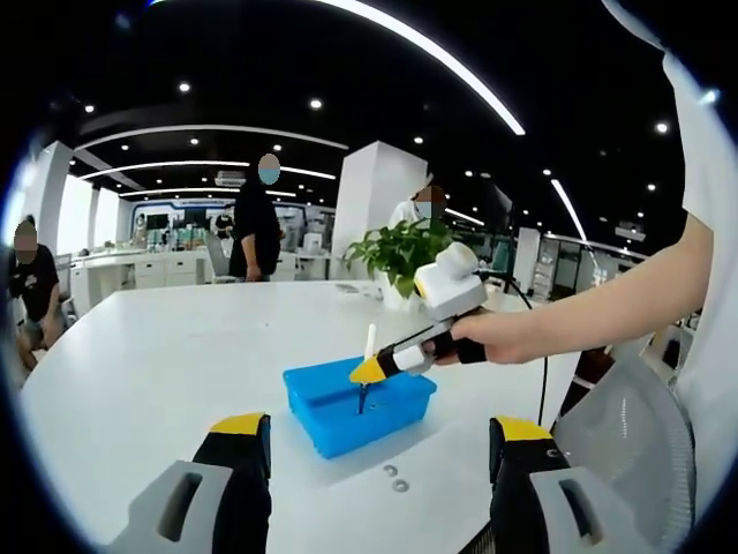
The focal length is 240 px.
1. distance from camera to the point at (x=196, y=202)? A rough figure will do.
roughly 12 feet
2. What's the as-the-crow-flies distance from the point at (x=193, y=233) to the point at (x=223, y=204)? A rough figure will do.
roughly 3 feet
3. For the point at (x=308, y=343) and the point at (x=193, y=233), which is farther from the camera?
the point at (x=193, y=233)
